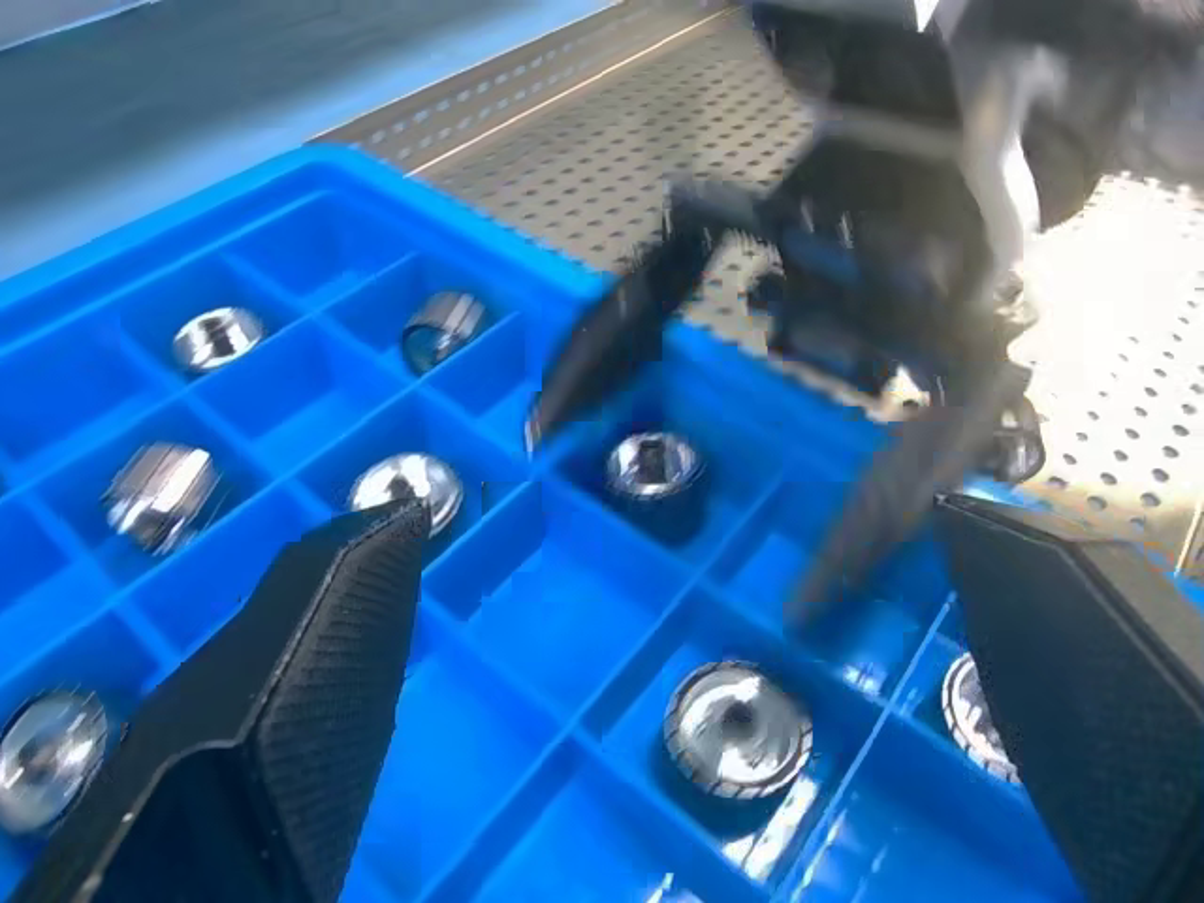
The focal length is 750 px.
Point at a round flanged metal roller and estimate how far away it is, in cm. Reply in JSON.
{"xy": [738, 734], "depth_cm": 17.9}
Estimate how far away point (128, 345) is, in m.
0.252
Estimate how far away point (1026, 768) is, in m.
0.080
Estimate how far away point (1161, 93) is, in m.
0.151
